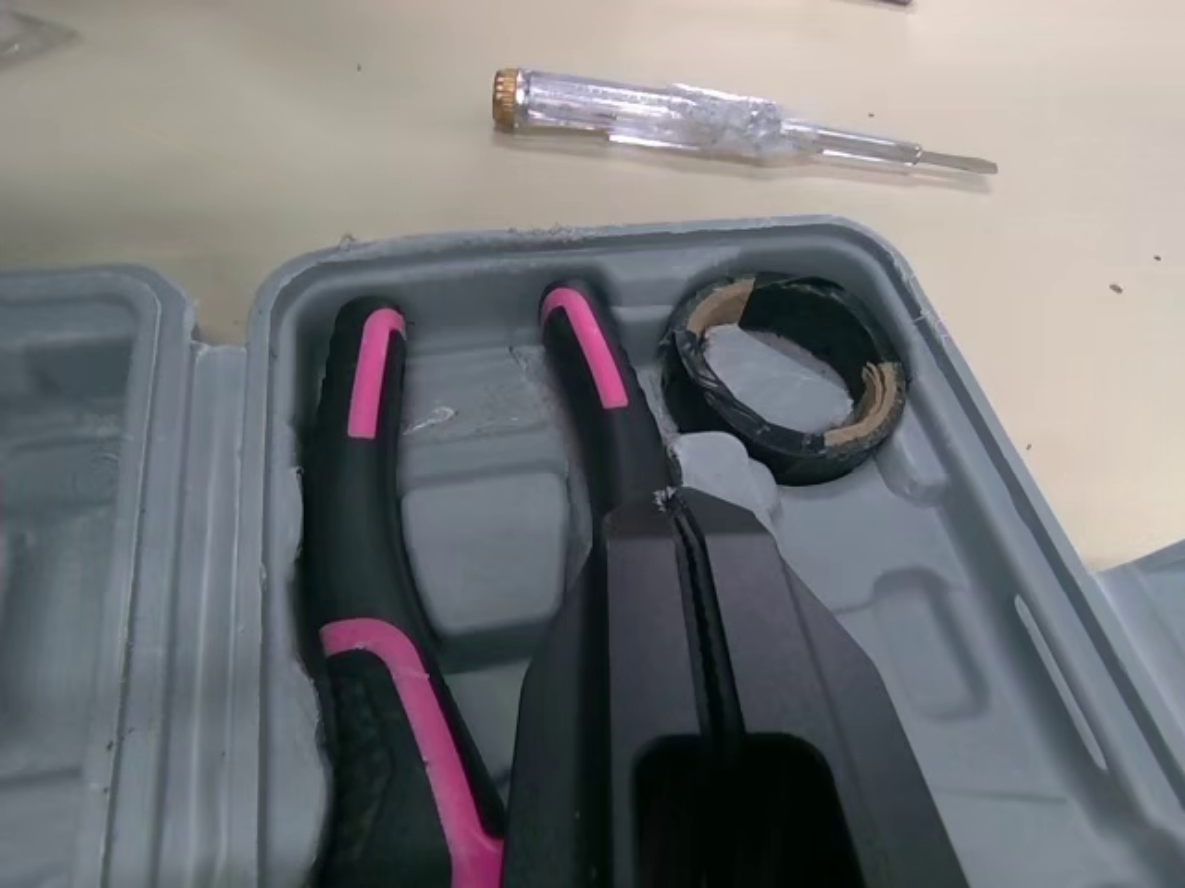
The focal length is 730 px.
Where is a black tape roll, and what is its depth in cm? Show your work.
Pixel: (811, 313)
Edges: (674, 311), (891, 428)
Size in pixels = √((891 - 674)² + (428 - 311)²) = 247 px
Real size ≈ 4.5 cm
Depth = focal length · real size / size in pixels = 730 · 4.5 / 247 = 13.3 cm
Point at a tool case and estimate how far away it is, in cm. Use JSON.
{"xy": [162, 759], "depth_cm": 8.6}
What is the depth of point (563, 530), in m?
0.12
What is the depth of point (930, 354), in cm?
13.8
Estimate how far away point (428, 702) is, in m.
0.09
